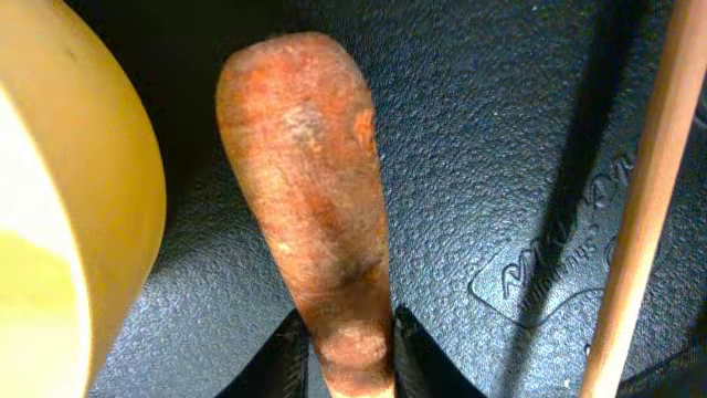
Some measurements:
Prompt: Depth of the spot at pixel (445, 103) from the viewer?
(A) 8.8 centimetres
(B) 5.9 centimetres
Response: A

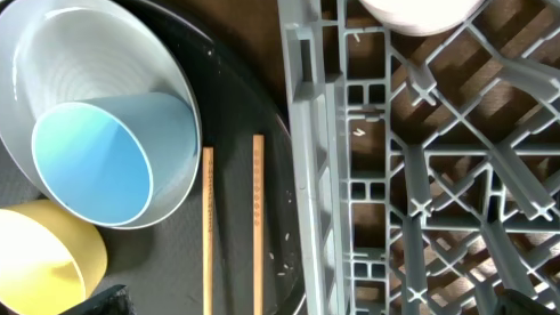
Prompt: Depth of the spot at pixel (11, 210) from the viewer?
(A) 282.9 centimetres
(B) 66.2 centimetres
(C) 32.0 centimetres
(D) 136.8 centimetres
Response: C

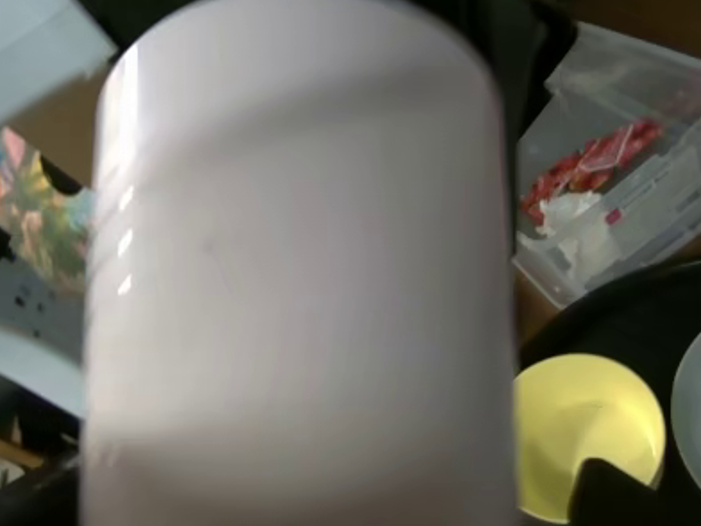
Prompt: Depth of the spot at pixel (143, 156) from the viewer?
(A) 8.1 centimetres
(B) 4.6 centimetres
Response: A

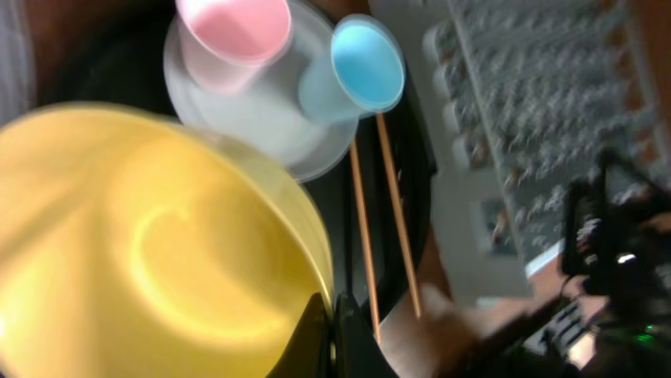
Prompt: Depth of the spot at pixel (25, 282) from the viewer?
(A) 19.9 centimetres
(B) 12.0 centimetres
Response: B

